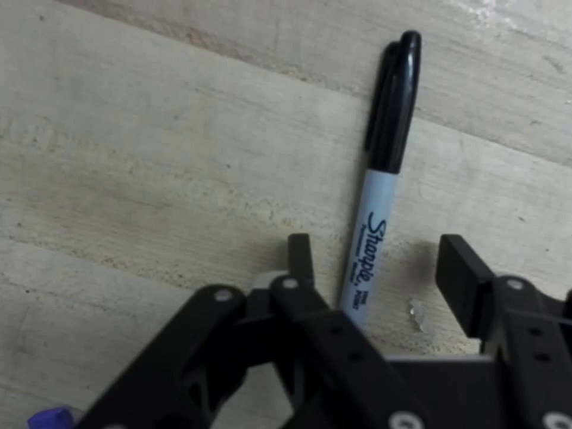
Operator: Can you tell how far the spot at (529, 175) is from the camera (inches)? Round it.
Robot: 7
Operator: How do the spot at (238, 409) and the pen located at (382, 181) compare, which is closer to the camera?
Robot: pen located at (382, 181)
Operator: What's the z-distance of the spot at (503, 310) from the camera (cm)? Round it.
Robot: 11
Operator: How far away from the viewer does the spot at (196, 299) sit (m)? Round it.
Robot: 0.11
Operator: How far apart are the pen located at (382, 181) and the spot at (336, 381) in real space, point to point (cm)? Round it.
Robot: 9
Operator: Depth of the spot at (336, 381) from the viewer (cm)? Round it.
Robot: 8
